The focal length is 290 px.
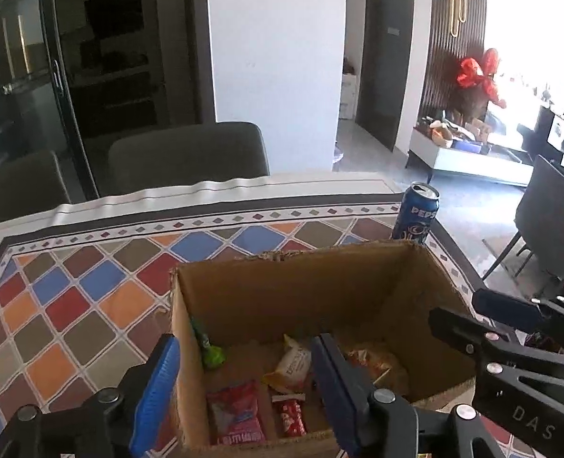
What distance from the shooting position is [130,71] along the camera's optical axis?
2.474 m

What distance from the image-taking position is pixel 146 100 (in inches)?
106.48

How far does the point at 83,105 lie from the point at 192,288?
3410mm

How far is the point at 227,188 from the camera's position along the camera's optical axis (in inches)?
24.27

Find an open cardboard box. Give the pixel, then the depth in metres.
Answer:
[297,294], 0.275 metres

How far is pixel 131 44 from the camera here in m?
2.488

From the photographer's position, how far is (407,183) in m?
2.283

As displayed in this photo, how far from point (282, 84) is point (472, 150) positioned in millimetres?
1819

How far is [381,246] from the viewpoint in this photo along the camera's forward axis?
0.261 m

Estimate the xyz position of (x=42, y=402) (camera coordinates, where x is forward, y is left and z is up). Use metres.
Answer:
(0.224, 0.296, -0.209)

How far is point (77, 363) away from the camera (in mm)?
280

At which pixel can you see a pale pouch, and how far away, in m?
(292, 363), 0.284 m

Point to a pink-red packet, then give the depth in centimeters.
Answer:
(237,413), 24.3 centimeters

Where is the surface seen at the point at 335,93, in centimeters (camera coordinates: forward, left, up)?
(130.9, -27.2, 66.5)

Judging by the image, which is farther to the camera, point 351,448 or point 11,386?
point 11,386

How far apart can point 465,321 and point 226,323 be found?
222 millimetres

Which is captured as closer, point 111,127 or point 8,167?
point 8,167

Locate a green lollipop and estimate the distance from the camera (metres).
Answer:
[209, 351], 0.284 metres

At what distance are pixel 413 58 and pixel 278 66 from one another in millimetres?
1706

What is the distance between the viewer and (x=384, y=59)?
2.698m

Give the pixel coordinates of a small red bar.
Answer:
(290, 418)

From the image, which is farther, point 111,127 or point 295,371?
point 111,127

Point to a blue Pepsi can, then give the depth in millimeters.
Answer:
(418, 217), 443 millimeters
